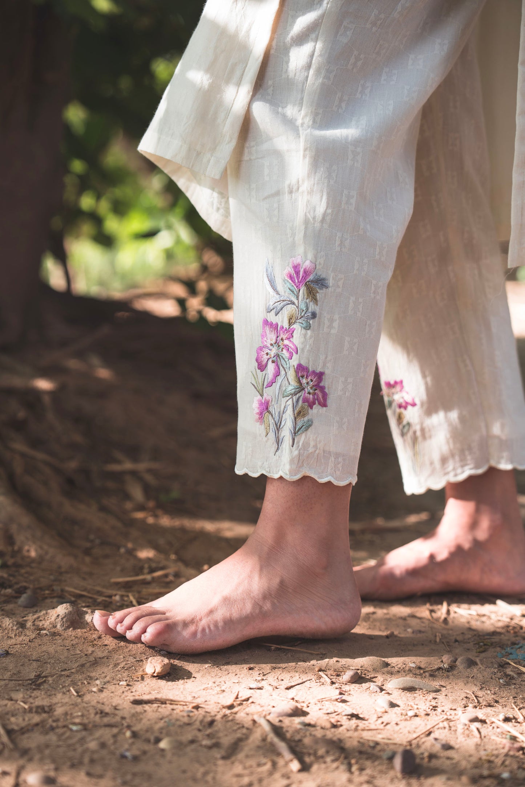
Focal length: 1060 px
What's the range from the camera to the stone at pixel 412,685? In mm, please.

953

